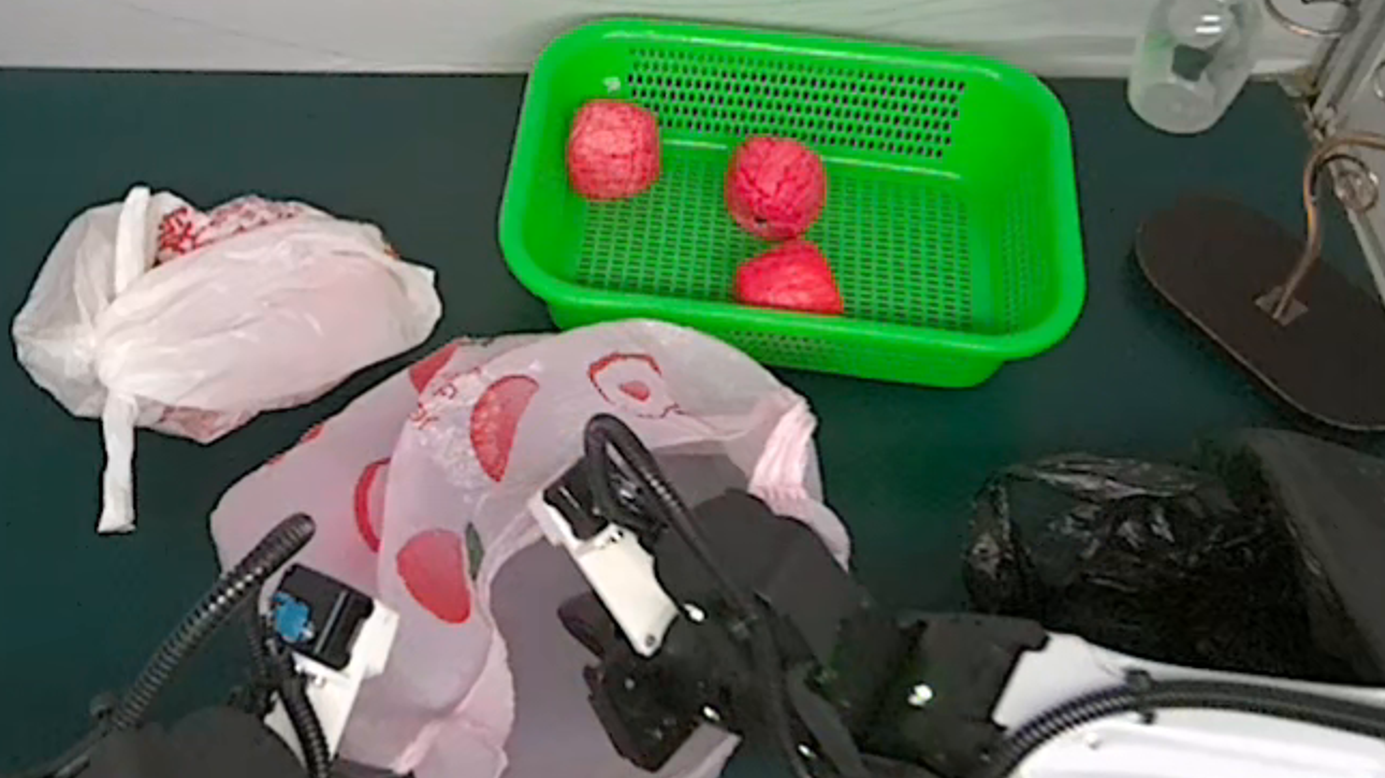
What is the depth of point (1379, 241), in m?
1.211
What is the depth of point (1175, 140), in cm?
101.0
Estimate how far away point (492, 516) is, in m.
0.853
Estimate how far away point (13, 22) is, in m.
1.210
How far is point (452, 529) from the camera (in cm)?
84.8
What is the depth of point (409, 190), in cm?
105.3
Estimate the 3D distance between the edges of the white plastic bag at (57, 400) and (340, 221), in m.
0.206
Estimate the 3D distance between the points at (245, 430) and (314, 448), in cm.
11.6
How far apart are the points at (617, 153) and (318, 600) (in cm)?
57.2
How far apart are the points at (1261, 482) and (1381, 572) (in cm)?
10.9
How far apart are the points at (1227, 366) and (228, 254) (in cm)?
66.5
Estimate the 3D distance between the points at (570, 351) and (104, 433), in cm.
27.7
